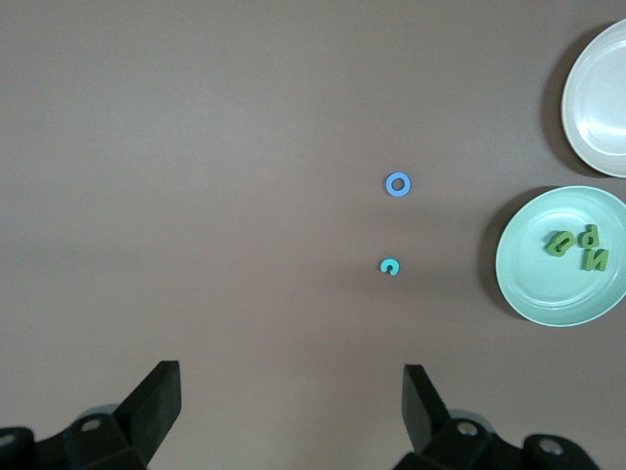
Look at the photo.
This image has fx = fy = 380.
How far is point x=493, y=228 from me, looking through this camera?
Approximately 53.2 centimeters.
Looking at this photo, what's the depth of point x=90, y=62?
Maybe 49.8 centimeters.
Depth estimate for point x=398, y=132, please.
I'd estimate 51.0 centimeters.
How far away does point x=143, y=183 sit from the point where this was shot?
It's 52.7 centimeters away.
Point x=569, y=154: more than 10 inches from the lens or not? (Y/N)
Y
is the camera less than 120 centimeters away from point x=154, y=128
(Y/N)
Y
